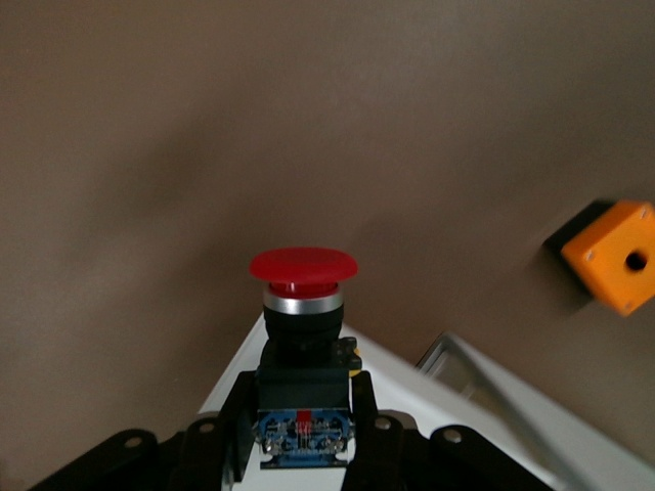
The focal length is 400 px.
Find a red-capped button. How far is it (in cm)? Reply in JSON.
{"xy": [310, 271], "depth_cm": 13.3}
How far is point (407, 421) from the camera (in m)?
0.130
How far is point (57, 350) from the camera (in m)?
0.418
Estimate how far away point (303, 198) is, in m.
0.396
